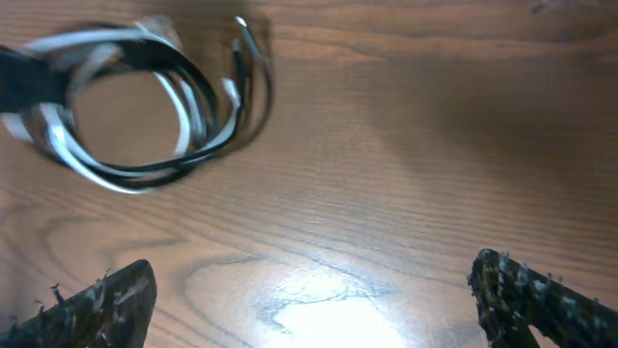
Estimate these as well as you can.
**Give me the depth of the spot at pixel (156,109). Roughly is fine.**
From where the picture was taken, the spot at pixel (156,109) is about 13 inches away.

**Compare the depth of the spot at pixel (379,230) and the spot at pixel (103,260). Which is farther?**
Between the spot at pixel (379,230) and the spot at pixel (103,260), the object deeper in the scene is the spot at pixel (103,260).

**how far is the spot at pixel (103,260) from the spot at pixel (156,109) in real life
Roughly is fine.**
Between the spot at pixel (156,109) and the spot at pixel (103,260), the distance is 7 inches.

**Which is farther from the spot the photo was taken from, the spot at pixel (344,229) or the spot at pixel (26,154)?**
Out of the spot at pixel (344,229) and the spot at pixel (26,154), the one further from the camera is the spot at pixel (26,154).

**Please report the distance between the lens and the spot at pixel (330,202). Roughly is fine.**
The camera sees the spot at pixel (330,202) at a depth of 10 inches.

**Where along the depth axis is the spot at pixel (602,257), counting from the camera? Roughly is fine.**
From the viewpoint of this photo, the spot at pixel (602,257) is 8 inches away.

